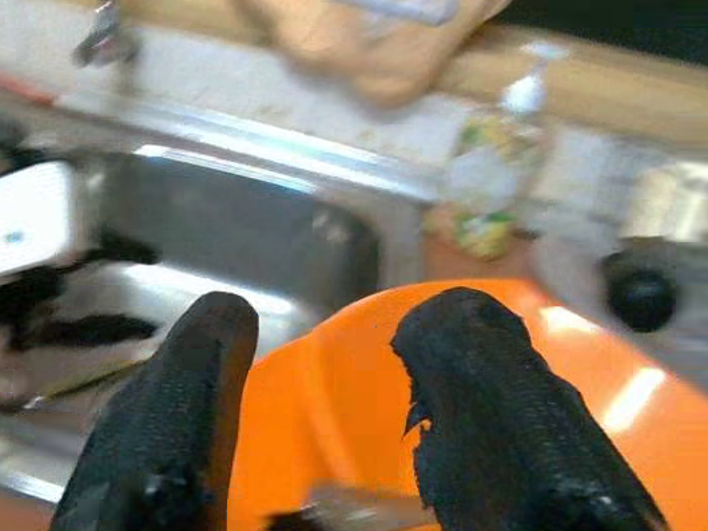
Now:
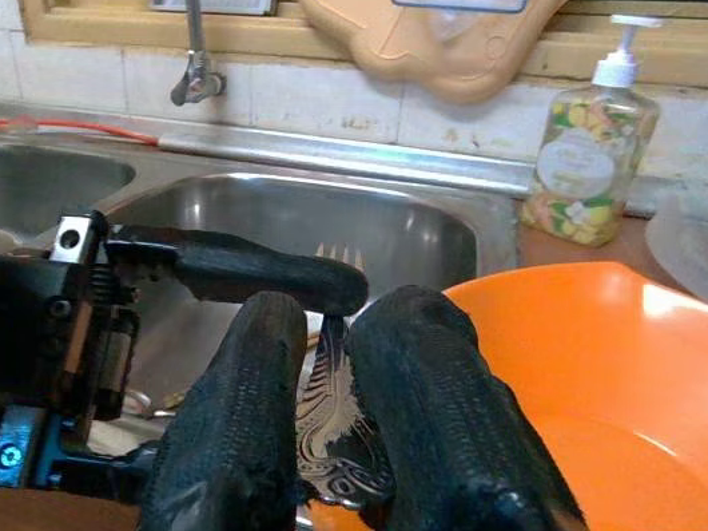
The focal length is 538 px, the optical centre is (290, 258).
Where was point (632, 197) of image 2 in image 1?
[522, 216]
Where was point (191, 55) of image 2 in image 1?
[100, 12]
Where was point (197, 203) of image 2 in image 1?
[95, 176]
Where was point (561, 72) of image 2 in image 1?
[472, 90]
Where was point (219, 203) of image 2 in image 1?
[121, 179]
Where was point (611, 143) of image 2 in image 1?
[512, 164]
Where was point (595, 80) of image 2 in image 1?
[504, 103]
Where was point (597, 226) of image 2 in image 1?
[492, 241]
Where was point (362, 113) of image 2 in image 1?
[280, 101]
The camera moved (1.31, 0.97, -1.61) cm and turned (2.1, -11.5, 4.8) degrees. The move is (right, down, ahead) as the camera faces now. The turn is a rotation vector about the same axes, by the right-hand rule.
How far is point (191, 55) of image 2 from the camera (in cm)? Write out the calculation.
Same point in image 1: (100, 12)
Lens distortion: small
With the camera's turn undone = (100, 12) rotated by (-2.1, 11.5, -4.8) degrees = (199, 58)
Parallax in x = 199 - 191 = 8 px, too small to triangulate
Depth: about 62.4 cm
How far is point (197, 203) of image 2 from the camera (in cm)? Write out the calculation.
Same point in image 1: (95, 176)
Lens distortion: small
With the camera's turn undone = (95, 176) rotated by (-2.1, 11.5, -4.8) degrees = (206, 211)
Parallax in x = 206 - 197 = 9 px, too small to triangulate
Depth: about 61.6 cm
